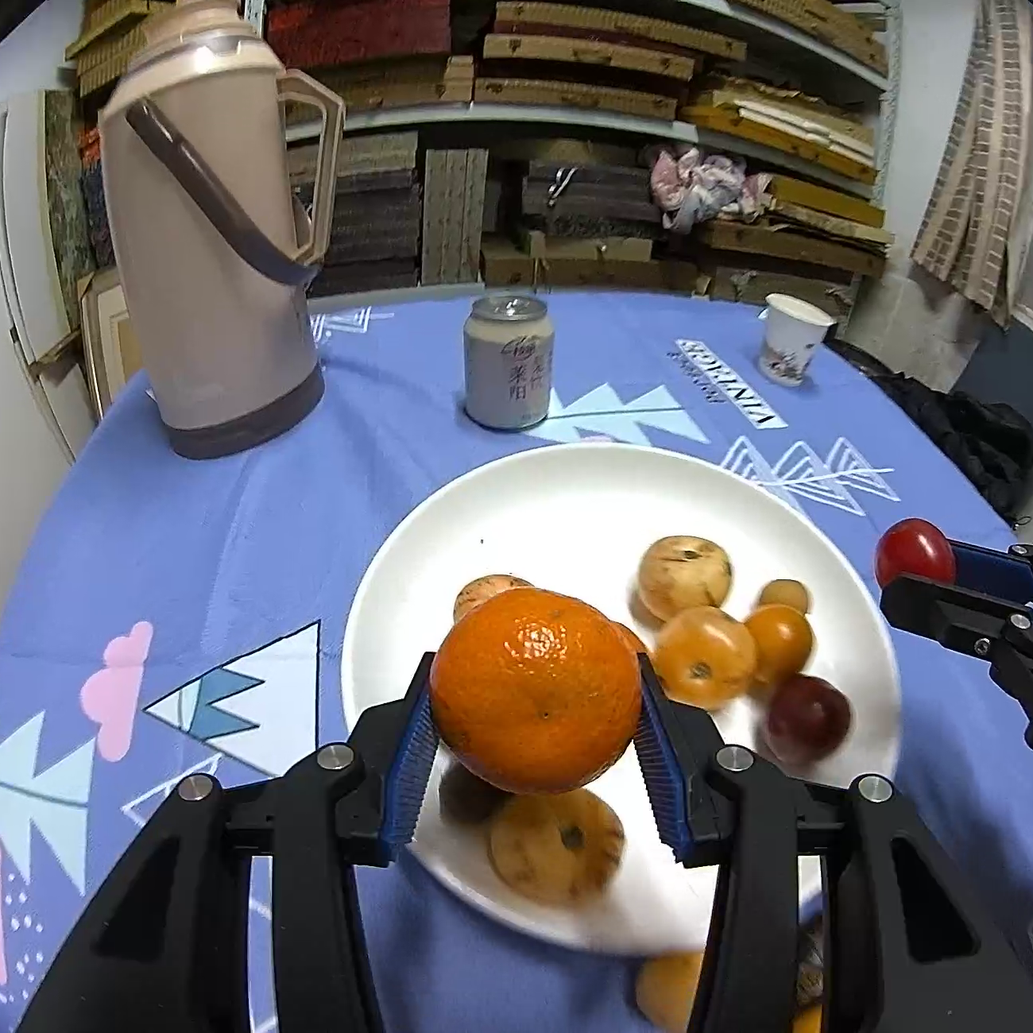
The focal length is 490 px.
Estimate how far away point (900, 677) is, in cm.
22.1
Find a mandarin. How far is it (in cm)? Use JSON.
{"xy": [535, 688], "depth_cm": 8.8}
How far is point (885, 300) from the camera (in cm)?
123.7
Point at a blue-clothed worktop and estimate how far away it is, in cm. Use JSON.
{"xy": [234, 540], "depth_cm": 26.8}
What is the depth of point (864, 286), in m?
1.295
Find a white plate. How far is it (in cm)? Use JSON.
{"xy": [582, 494], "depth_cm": 28.1}
